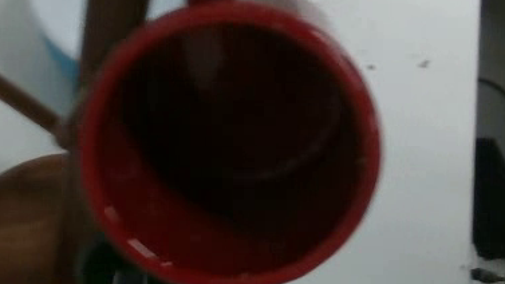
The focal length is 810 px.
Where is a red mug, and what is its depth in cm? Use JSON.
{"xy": [231, 141], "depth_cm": 35.4}
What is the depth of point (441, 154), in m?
0.60
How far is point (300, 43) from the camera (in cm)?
24.9
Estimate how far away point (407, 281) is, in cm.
54.1
